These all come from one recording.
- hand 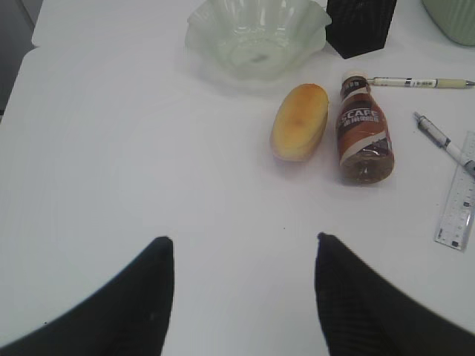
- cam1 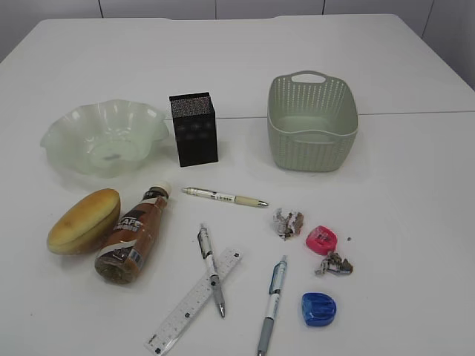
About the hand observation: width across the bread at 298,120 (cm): 6
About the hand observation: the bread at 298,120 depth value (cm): 41
